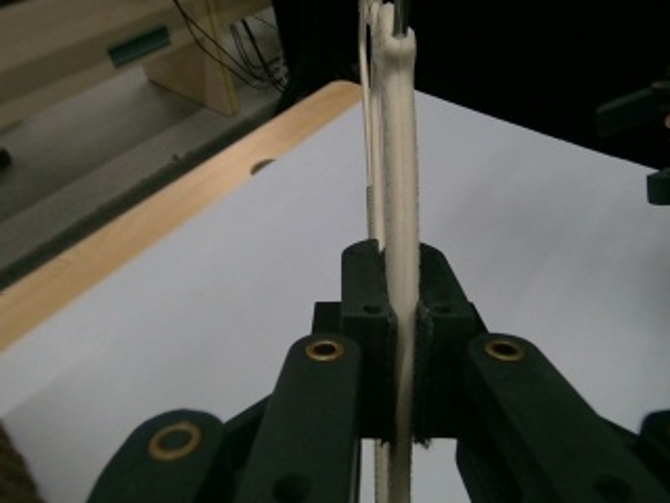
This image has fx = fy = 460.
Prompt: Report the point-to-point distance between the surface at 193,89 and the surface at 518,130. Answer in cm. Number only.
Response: 160.9

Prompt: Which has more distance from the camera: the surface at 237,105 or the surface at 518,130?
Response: surface at 237,105

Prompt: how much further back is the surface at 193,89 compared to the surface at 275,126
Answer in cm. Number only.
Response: 120.7

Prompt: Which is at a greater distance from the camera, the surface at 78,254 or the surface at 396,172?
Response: surface at 78,254

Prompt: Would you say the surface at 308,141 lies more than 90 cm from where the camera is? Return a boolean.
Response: False

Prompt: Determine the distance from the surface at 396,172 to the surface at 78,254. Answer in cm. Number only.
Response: 53.0

